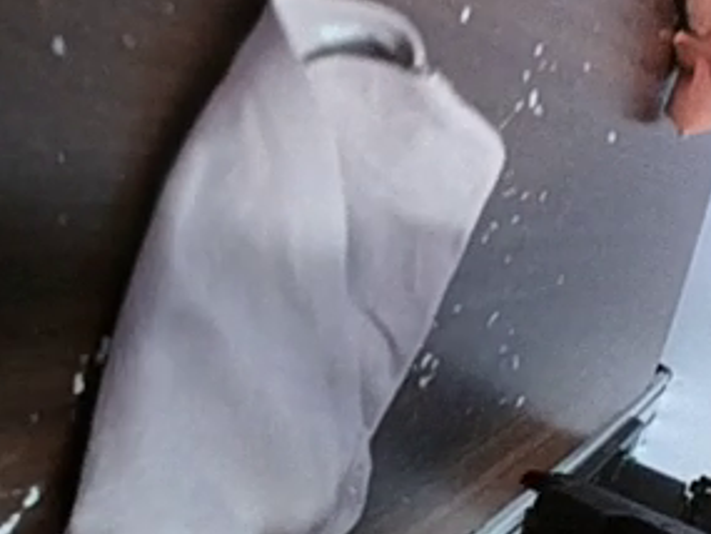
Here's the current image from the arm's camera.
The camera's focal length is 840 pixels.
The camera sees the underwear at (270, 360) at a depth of 6.1 in.
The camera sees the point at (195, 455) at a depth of 5.7 in.
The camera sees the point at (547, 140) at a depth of 10.9 in.
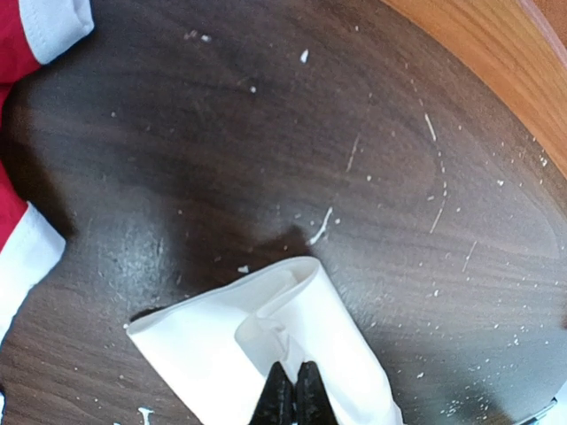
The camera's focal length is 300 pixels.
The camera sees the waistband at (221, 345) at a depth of 4.4 in.
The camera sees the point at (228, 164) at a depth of 3.9 in.
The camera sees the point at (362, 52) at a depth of 3.8 in.
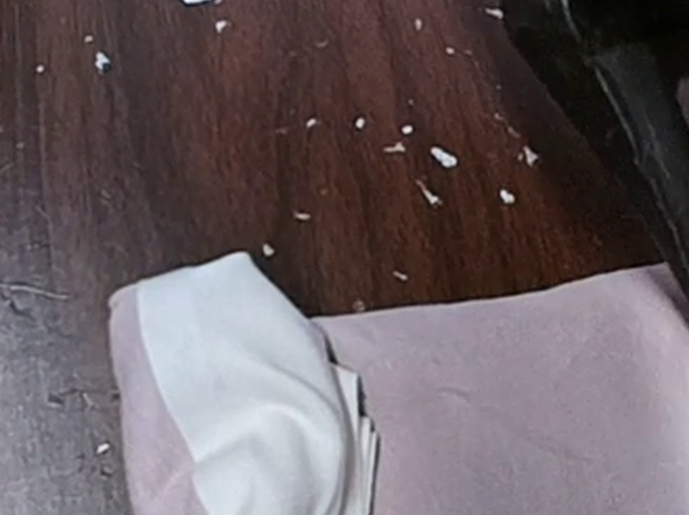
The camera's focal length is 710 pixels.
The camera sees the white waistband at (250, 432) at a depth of 3.9 in.
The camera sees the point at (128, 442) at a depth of 4.2 in.
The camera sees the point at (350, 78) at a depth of 6.0 in.
